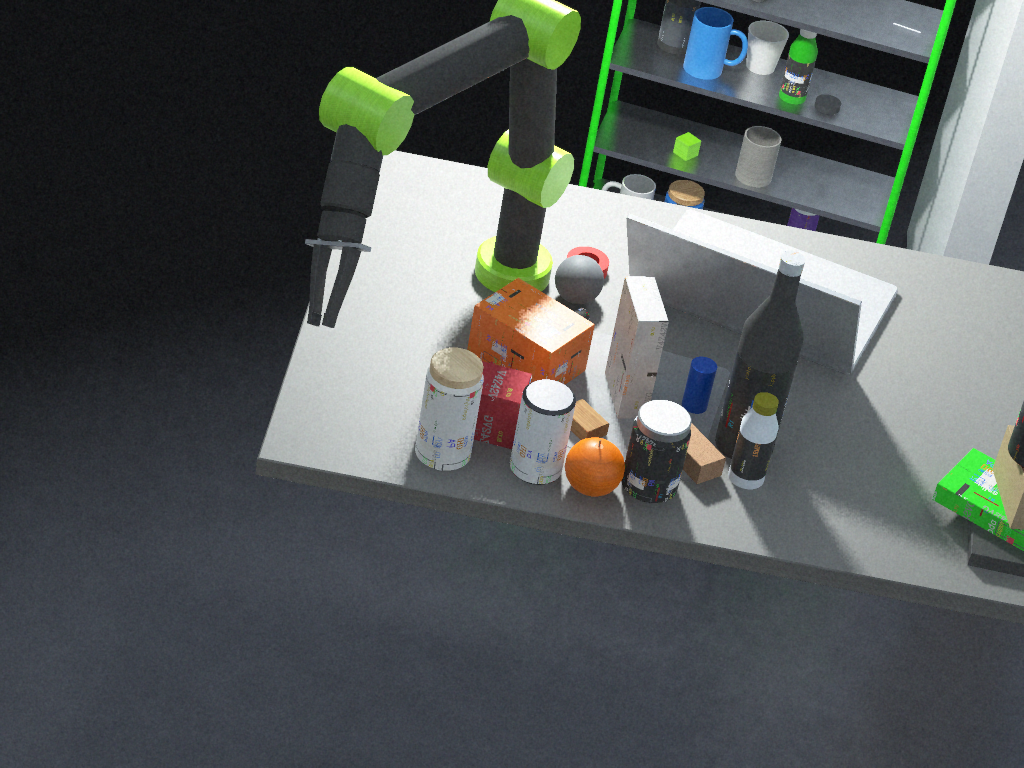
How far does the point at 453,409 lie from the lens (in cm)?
297.6

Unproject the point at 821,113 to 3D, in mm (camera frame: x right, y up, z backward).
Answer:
(561, 490, -4465)

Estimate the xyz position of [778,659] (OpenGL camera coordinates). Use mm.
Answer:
(424, -439, -3922)

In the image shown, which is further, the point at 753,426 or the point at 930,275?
the point at 930,275

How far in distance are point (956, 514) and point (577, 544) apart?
1052mm

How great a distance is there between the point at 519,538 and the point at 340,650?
40.5cm

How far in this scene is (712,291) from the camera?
10.728 ft

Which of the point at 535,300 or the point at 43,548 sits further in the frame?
the point at 43,548

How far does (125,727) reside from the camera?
362.6cm

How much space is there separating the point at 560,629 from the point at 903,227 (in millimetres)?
1403

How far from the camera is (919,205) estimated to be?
4773mm

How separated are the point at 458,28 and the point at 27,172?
3.486 ft

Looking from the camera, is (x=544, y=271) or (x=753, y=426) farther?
(x=544, y=271)

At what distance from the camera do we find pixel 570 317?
318.9 centimetres

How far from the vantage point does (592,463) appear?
3.005 m

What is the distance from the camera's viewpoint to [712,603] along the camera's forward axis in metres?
3.999

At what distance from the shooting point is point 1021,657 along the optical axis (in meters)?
4.002
